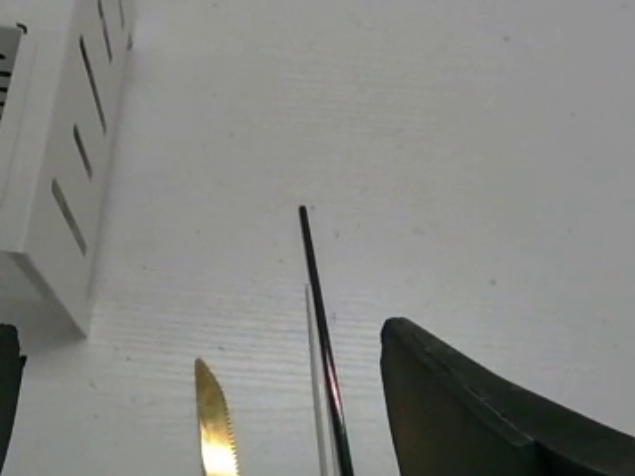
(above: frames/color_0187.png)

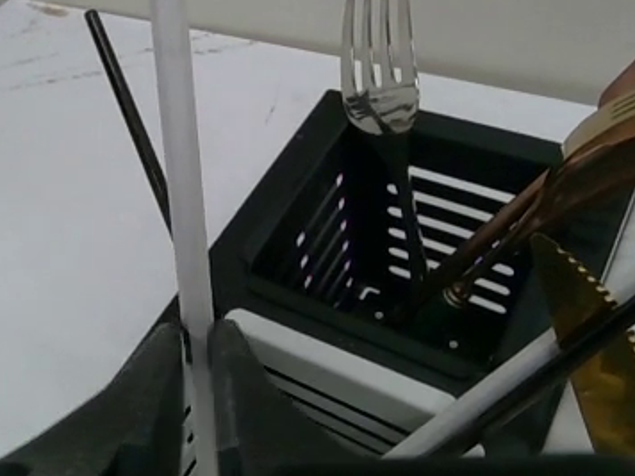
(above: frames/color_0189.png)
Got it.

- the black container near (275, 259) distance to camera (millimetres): 228
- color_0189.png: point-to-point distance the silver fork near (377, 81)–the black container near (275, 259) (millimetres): 74
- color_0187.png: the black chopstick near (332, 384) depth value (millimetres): 347
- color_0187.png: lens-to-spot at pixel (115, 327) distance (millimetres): 340
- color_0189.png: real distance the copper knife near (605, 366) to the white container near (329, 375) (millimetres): 70
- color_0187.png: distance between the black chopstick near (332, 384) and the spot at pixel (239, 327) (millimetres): 53
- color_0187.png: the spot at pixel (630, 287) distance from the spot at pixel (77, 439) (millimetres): 295
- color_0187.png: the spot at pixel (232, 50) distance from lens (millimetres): 404
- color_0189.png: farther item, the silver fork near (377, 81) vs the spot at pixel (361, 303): spot at pixel (361, 303)
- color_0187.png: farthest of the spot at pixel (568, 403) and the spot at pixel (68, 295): spot at pixel (568, 403)
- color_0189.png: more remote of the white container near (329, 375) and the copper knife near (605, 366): white container
